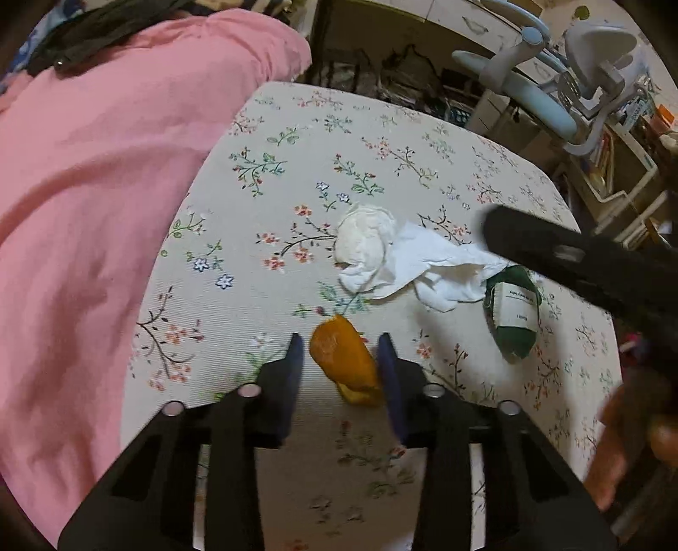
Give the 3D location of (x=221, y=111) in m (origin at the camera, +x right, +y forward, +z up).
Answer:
(-0.116, 0.206, 0.165)

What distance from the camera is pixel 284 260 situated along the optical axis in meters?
0.148

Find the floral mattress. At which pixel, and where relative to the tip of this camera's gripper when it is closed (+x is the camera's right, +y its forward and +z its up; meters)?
(297, 140), offset (-0.035, 0.074, 0.153)

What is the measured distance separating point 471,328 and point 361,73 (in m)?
1.370

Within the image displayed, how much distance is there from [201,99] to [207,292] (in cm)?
20.8

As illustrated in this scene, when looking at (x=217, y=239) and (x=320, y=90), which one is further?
(x=320, y=90)

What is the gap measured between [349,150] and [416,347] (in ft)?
0.564

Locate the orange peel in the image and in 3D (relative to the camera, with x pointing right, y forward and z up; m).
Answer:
(344, 365), at (0.003, 0.117, -0.041)

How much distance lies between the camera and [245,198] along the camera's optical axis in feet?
0.533

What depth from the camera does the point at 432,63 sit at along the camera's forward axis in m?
1.090

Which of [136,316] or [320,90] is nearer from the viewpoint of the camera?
[136,316]

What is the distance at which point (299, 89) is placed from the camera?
257 millimetres

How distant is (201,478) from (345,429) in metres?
0.075

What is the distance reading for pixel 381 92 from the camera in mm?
1098

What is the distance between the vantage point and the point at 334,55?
1039 millimetres

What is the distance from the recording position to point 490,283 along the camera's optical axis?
0.533 ft

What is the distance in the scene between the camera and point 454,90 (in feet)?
3.686

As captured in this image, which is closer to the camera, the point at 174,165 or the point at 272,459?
the point at 272,459

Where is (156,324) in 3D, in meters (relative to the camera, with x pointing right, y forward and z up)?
(-0.093, 0.110, -0.025)
